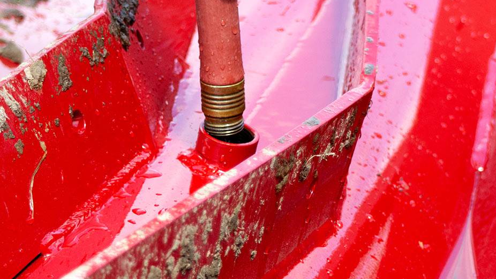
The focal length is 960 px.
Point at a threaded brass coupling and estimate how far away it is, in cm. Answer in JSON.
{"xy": [223, 107], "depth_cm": 60.0}
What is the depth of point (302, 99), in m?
0.684
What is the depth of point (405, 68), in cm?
72.5
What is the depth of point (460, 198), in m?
0.671
